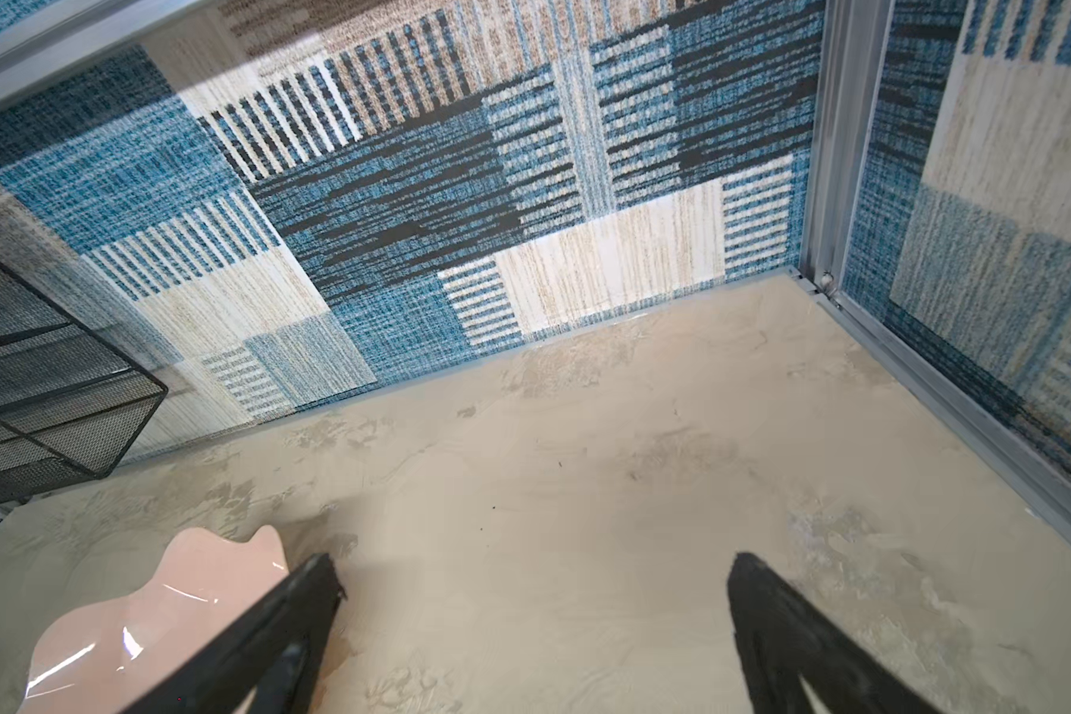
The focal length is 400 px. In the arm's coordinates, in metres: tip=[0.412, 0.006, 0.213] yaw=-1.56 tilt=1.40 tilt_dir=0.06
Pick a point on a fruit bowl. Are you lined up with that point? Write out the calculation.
Fruit bowl: at (153, 617)
Spot straight below the gripper: below the picture
Offset right in the picture: about -0.370 m
Offset up in the picture: about 0.097 m
Picture right, in the arm's axes = (cos(yaw), sin(yaw)) = (cos(-1.56), sin(-1.56)) = (0.011, -1.000)
Picture up, in the arm's axes = (-sin(yaw), cos(yaw)) = (1.000, 0.011)
Move = offset right * picture right + offset up * picture up = -0.370 * (0.011, -1.000) + 0.097 * (1.000, 0.011) = (0.093, 0.371) m
Goal = tip + move = (0.412, 0.006) + (0.093, 0.371) = (0.505, 0.377) m
Length of the move = sqrt(0.093^2 + 0.371^2) = 0.382 m
Lined up (within 0.02 m)? 0.382 >= 0.02, so no
